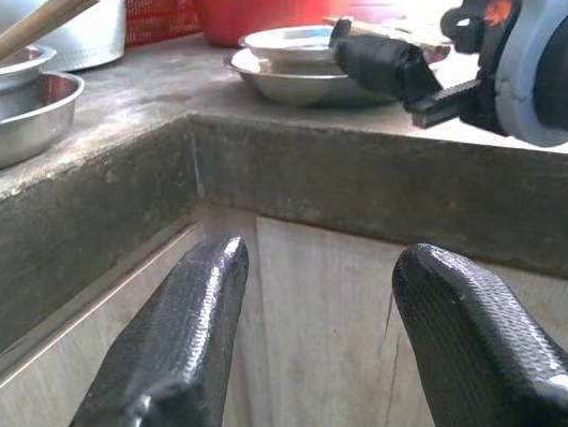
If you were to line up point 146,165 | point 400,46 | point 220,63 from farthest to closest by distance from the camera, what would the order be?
1. point 220,63
2. point 146,165
3. point 400,46

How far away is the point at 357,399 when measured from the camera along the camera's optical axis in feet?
1.467

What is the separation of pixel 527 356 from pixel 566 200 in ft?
0.733

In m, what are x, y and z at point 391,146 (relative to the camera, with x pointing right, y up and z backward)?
(0.068, 0.042, -0.276)

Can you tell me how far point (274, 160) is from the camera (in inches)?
12.64

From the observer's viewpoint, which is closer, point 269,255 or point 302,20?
point 269,255

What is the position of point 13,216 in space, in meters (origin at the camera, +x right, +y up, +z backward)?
(-0.139, -0.001, -0.225)

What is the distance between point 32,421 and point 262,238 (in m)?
0.206

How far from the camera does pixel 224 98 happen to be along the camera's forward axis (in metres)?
0.375

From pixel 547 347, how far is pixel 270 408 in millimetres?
517

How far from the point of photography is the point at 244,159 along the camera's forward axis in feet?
1.092

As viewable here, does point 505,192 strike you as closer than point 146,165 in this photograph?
Yes

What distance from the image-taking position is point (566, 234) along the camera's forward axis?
0.252 meters

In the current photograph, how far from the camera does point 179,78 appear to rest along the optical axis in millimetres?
461

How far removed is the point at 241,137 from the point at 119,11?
1.077 feet

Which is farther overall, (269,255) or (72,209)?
(269,255)

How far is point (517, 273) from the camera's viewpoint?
0.285 m

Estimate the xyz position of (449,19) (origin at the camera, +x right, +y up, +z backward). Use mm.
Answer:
(78, 91, -204)

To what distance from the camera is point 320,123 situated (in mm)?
298

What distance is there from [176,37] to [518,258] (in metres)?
0.695

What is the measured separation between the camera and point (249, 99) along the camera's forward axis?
1.200 feet

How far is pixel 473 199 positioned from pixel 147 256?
23.2 centimetres

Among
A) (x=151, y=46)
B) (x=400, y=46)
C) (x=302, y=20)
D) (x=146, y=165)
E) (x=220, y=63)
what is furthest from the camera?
(x=151, y=46)
